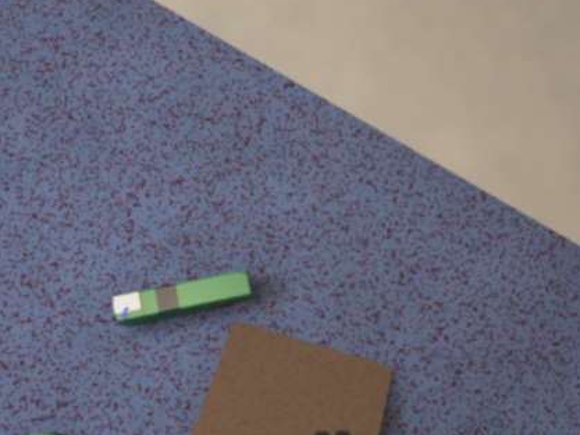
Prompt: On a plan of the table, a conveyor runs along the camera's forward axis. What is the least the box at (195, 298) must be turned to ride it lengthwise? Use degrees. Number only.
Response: 78

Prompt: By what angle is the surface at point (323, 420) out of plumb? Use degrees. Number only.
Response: 66

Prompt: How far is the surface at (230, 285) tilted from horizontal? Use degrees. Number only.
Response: 0

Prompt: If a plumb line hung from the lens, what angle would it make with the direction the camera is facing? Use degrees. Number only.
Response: 14

